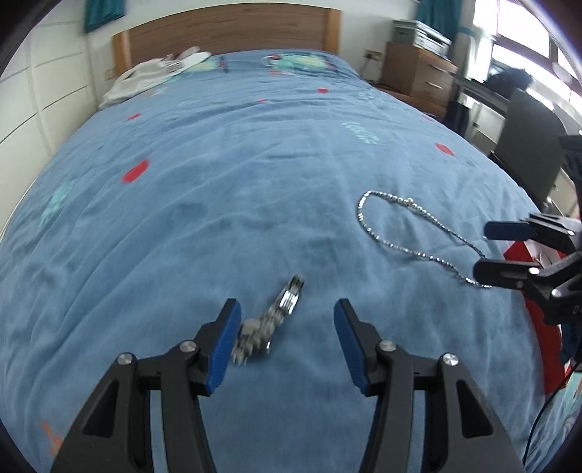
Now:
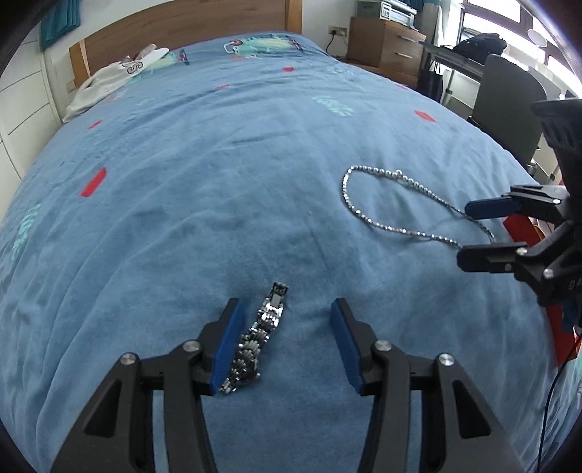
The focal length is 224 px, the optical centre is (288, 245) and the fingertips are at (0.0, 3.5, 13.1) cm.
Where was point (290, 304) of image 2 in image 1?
[304, 295]
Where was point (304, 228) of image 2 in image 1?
[323, 236]
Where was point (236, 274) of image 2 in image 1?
[263, 265]
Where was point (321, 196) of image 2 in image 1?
[340, 212]
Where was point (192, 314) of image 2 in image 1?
[219, 293]
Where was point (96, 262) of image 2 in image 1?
[134, 240]
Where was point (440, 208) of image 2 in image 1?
[443, 234]
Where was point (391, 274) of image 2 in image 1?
[391, 284]
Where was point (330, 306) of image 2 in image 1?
[334, 305]
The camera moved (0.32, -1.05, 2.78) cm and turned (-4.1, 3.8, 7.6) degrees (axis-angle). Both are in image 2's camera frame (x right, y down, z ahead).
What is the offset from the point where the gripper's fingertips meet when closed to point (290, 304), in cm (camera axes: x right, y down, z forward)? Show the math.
In image 1: (304, 295)
Lens distortion: small
Corrected for the turn = (304, 295) rotated by (4.1, -3.8, -7.6) degrees = (294, 277)
Parallax in y = 277 - 304 = -27 px
Pixels from centre = 277 - 245 = 32 px
Depth = (focal length * move down - pixels from centre * move ahead) / parallax = (224 * (-1.05) - 32 * 2.78) / (-27) = (-235.2 - 88.96) / (-27) = -324.16 / (-27) = 12.0 cm
Right of the camera = (x - centre x) * depth / focal length = (290 - 288) * 12.0 / 224 = 0.1 cm
Down from the camera = (y - centre y) * depth / focal length = (304 - 245) * 12.0 / 224 = 3.2 cm
From the fingertips = (right, down, depth) - fingertips = (0.1, 3.2, 12.0) - (0.0, 3.5, 13.1) = (0.1, -0.3, -1.1) cm
If I closed now, would that point be between the fingertips? yes
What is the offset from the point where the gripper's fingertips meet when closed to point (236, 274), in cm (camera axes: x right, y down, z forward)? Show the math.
In image 1: (263, 265)
Lens distortion: small
Corrected for the turn = (263, 265) rotated by (4.1, -3.8, -7.6) degrees = (250, 253)
Parallax in y = 253 - 274 = -21 px
Pixels from centre = 253 - 245 = 8 px
Depth = (focal length * move down - pixels from centre * move ahead) / parallax = (224 * (-1.05) - 8 * 2.78) / (-21) = (-235.2 - 22.24) / (-21) = -257.44 / (-21) = 12.3 cm
Right of the camera = (x - centre x) * depth / focal length = (236 - 288) * 12.3 / 224 = -2.9 cm
Down from the camera = (y - centre y) * depth / focal length = (274 - 245) * 12.3 / 224 = 1.6 cm
From the fingertips = (right, down, depth) - fingertips = (-2.9, 1.6, 12.3) - (0.0, 3.5, 13.1) = (-2.9, -1.9, -0.8) cm
If I closed now, would that point be between the fingertips? no
